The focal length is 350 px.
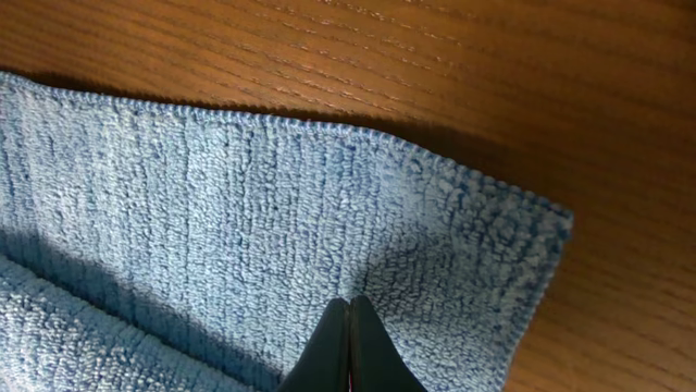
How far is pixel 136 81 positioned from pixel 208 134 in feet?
0.10

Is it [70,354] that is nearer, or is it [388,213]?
[388,213]

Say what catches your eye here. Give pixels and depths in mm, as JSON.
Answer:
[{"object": "puckered cloth", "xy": [218, 207], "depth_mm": 104}]

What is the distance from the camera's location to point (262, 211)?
101 mm

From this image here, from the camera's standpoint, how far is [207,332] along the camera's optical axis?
0.12 m

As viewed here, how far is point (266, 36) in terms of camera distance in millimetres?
91

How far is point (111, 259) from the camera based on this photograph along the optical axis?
0.12m

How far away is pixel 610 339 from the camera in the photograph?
0.09 m

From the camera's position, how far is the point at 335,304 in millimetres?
87

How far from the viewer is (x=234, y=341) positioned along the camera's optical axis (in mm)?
116

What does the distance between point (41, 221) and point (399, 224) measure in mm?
127

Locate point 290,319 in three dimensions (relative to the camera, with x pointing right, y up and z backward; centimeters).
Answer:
(-1.7, -3.8, -10.8)

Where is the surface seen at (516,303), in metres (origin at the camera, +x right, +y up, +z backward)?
(0.043, -0.027, -0.088)

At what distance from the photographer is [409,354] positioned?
0.10m

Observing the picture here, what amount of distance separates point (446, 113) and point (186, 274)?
0.306 feet

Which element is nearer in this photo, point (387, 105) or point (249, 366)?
point (387, 105)

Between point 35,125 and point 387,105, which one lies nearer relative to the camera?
point 387,105
